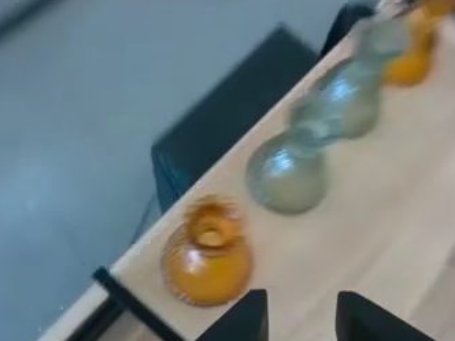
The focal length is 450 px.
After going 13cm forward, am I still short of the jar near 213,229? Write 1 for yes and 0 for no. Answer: 1
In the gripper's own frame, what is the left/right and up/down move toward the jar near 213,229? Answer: 5.7cm to the left / 7.8cm down
